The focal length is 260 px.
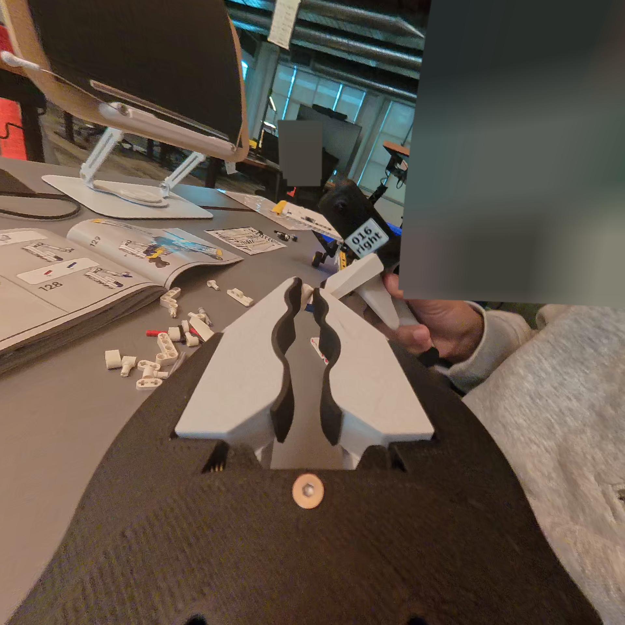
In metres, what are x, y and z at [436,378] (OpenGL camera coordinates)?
(0.037, -0.020, -0.079)

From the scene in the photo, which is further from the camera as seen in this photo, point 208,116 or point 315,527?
point 208,116

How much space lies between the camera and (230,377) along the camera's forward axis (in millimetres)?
79

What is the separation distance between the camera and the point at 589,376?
0.190 meters

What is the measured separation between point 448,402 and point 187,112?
515mm

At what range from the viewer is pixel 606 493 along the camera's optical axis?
0.153 meters

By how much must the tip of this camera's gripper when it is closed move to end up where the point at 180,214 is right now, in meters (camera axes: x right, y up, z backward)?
(-0.247, 0.169, -0.337)

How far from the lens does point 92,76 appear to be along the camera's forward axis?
11.55 inches

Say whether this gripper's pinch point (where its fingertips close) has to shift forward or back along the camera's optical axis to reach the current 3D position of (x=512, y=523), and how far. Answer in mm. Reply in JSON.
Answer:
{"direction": "back", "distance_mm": 103}

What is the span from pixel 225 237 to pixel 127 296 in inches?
11.24

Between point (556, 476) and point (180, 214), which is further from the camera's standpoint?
point (180, 214)

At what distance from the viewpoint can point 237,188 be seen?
14.354ft

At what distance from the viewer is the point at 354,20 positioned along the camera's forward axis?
154.76 inches

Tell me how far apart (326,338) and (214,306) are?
0.222 metres

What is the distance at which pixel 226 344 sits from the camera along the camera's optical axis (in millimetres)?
92

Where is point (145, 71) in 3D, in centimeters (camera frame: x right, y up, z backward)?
(-21.7, 31.2, -33.9)

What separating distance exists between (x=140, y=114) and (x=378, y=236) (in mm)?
339

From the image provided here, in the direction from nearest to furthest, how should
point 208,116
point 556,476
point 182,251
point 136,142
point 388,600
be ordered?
point 388,600 < point 556,476 < point 182,251 < point 208,116 < point 136,142

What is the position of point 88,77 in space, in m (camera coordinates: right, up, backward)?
(-0.248, 0.261, -0.291)

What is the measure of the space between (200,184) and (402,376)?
463.4 centimetres

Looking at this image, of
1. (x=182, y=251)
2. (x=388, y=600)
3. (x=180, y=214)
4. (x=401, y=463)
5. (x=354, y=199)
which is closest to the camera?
(x=388, y=600)

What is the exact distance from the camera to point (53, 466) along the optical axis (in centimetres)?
13.1

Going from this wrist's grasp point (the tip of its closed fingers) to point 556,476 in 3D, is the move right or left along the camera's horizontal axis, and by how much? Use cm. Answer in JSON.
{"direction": "right", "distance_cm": 16.4}

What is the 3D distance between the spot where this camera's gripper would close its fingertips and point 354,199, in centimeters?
15.8

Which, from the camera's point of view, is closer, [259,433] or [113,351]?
[259,433]

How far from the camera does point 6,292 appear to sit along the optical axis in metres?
0.184

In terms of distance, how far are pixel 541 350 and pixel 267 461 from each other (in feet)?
0.780
